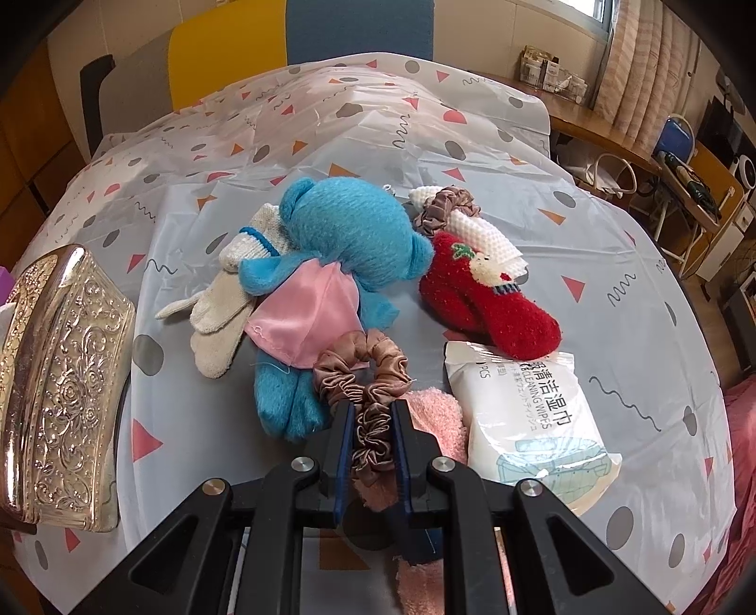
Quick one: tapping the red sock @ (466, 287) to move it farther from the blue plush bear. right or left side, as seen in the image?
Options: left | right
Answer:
left
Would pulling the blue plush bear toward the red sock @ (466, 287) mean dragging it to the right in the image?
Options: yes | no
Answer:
yes
